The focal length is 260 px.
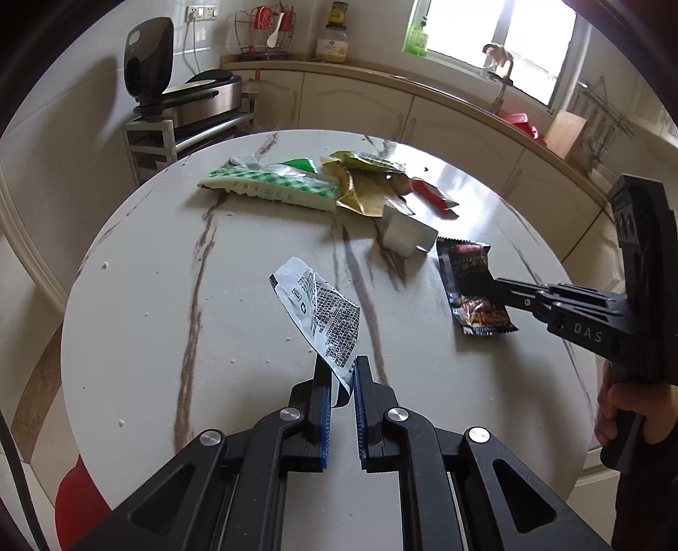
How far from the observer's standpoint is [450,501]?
4.4 centimetres

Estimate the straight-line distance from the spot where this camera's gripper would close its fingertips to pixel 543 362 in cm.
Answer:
17.6

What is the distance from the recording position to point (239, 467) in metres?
0.064

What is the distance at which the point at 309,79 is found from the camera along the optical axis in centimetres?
77.2

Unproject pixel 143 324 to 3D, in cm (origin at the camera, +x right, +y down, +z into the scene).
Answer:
(-12.3, 1.6, 13.8)

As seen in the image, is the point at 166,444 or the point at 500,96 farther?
the point at 500,96

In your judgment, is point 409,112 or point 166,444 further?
point 409,112

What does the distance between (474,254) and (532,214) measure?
3.304 ft

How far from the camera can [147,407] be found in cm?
11.1

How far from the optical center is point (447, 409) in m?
0.137

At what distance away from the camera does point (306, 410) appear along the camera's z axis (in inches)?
3.26

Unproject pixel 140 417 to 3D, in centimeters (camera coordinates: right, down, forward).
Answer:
(-10.8, 6.5, 10.6)

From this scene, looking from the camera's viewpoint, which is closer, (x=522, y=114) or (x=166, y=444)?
(x=166, y=444)

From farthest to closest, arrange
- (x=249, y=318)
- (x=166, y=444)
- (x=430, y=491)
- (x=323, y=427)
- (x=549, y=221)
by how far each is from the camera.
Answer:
(x=549, y=221) → (x=249, y=318) → (x=166, y=444) → (x=323, y=427) → (x=430, y=491)

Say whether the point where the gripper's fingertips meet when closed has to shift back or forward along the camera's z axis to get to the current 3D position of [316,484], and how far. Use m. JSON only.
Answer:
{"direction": "back", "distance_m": 0.026}

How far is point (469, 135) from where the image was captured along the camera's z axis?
73.7cm

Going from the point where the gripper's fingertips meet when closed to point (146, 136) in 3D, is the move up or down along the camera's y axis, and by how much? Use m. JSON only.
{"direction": "up", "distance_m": 0.582}

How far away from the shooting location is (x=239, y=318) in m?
0.151

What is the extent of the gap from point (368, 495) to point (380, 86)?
1060mm

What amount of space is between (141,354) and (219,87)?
2.940 ft

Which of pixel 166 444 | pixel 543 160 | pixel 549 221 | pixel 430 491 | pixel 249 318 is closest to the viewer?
pixel 430 491

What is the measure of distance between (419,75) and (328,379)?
1530 mm

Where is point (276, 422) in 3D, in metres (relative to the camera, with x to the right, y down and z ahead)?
(-0.019, 0.038, 0.075)

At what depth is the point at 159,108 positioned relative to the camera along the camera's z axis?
528mm

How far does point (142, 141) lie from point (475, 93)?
4.890ft

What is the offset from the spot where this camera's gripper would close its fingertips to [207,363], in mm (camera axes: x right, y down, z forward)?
(-71, 1, 1)

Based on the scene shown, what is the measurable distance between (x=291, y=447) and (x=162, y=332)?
0.117 metres
